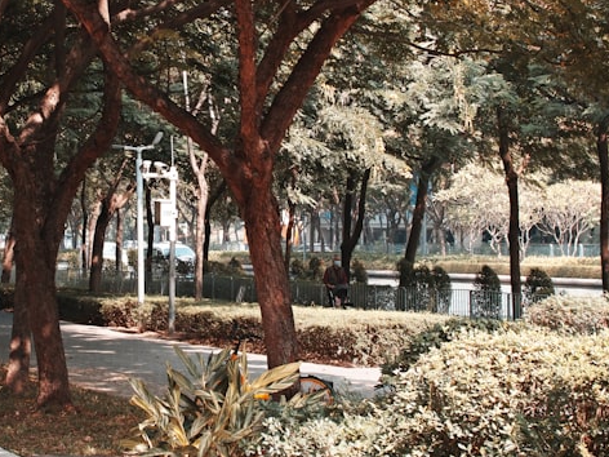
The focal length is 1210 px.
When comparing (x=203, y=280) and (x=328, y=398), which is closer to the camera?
(x=328, y=398)

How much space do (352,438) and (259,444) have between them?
78 centimetres

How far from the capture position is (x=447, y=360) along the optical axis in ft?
25.0

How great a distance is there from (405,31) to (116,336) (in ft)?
38.4

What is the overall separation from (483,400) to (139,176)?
64.8 feet

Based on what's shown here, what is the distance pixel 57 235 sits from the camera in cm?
1440

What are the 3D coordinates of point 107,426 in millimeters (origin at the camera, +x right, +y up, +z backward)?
(-2008, -2028, -12301)

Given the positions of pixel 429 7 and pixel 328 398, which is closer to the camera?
pixel 328 398

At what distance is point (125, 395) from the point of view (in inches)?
617

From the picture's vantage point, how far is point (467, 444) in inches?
284

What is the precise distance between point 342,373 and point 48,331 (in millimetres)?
7026

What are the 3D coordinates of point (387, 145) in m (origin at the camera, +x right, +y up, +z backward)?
(1.90, 1.91, -28.26)

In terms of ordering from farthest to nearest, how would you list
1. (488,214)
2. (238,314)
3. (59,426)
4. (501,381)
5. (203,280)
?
(488,214) → (203,280) → (238,314) → (59,426) → (501,381)

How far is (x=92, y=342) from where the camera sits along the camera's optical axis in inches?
938

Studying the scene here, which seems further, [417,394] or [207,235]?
[207,235]

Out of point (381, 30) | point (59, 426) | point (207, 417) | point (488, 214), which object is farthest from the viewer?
point (488, 214)

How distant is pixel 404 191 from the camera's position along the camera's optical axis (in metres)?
52.4

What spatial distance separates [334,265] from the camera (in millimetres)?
29008

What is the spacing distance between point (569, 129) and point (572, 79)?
12103 mm

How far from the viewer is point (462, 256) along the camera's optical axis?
249ft

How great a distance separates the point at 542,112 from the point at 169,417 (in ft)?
54.6

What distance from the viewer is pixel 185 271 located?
4587cm

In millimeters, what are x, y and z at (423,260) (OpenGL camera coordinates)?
(6748, -1801, -70195)
